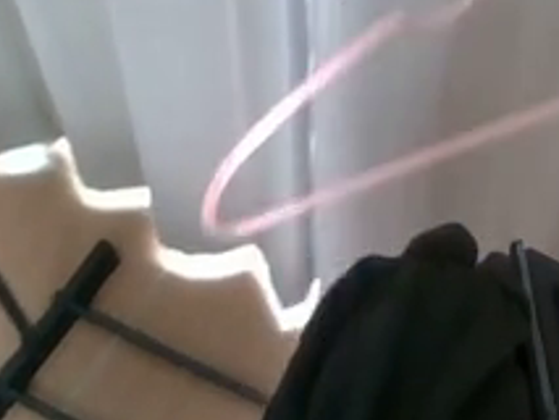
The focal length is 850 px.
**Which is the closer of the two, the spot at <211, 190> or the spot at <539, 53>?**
spot at <539, 53>

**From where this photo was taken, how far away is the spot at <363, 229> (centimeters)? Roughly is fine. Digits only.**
111

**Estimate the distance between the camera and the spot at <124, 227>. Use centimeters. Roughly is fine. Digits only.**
152

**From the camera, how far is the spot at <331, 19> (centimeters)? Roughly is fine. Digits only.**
82

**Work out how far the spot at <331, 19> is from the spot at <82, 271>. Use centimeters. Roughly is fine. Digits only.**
77

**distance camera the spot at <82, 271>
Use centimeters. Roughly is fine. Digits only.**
144

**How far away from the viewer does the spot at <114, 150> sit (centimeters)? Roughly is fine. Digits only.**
140

